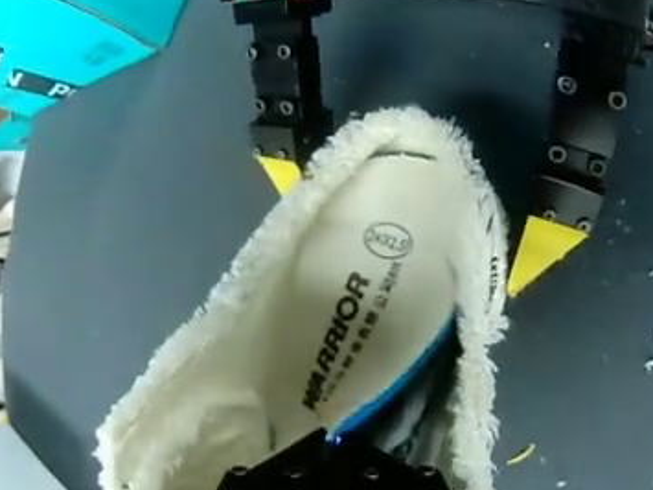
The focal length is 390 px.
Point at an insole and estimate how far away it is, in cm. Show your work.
Pixel: (366, 291)
Edges: (280, 289), (454, 311)
Apparent span = sqrt((454 - 280)^2 + (311 - 289)^2) = 175 px
True span: about 5.0 cm
Depth = focal length * true span / apparent span = 390 * 5.0 / 175 = 11.1 cm
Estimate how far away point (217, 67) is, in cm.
20.0
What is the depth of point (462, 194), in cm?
10.2
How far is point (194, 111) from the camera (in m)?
0.21
